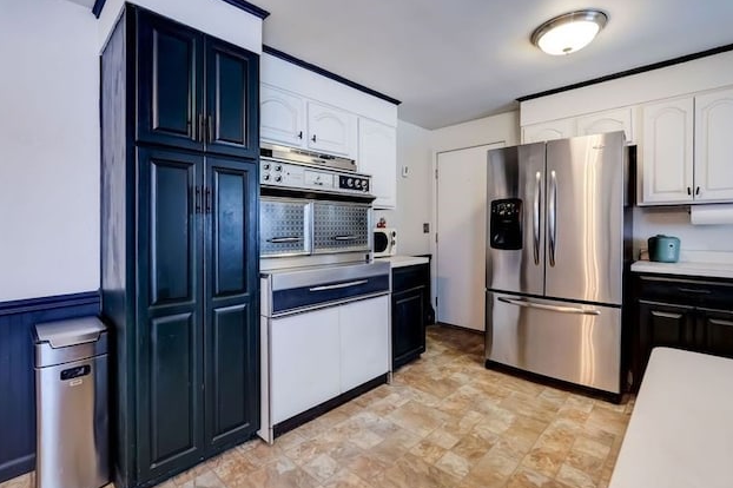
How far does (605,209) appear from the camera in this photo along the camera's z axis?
2.52 metres

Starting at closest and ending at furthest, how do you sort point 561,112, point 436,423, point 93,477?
1. point 93,477
2. point 436,423
3. point 561,112

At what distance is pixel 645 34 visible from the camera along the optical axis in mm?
2335

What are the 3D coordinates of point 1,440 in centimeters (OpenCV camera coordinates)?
(-181, 97, 178)

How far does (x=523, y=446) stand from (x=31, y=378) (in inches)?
105

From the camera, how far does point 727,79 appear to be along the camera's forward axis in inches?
99.6

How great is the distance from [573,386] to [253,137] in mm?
2860

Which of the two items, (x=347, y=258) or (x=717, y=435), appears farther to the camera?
(x=347, y=258)

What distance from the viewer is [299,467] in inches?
73.0

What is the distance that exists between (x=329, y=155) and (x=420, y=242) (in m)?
1.96

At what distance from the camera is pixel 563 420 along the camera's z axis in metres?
2.32

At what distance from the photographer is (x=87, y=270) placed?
2.01 meters

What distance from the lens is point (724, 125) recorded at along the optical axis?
2.53 meters

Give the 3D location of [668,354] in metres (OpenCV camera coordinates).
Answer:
(1.28, 0.47, 1.52)

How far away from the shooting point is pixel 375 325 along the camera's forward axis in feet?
8.96

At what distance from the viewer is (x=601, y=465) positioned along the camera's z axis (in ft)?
6.11

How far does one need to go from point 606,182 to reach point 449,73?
1439 millimetres

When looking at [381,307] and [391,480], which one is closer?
[391,480]

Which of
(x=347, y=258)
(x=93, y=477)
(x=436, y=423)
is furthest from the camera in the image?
(x=347, y=258)

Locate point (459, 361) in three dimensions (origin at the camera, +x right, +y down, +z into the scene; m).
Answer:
(0.86, 1.09, 3.34)

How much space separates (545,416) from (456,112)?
299cm

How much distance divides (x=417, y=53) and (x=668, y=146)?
6.67 feet

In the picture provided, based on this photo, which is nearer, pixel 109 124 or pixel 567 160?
pixel 109 124
